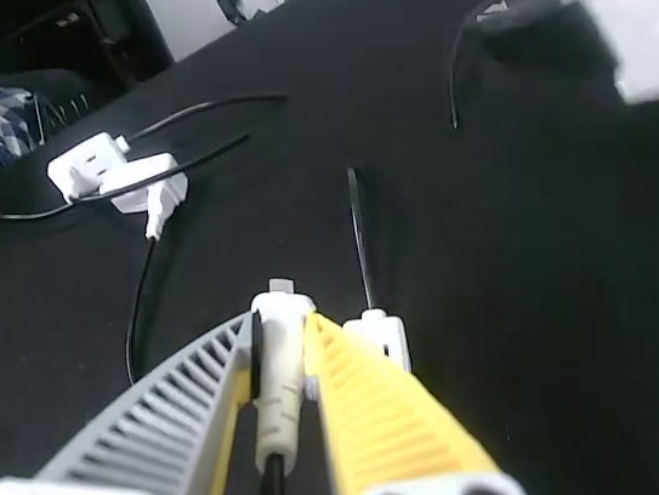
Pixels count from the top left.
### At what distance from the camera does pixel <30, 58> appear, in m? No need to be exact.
1.23m

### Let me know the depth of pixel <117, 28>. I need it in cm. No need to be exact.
133cm

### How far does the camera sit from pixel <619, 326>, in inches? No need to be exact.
10in

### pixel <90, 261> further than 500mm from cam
no

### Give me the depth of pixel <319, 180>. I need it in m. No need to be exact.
0.35m

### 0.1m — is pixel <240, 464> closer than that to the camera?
no

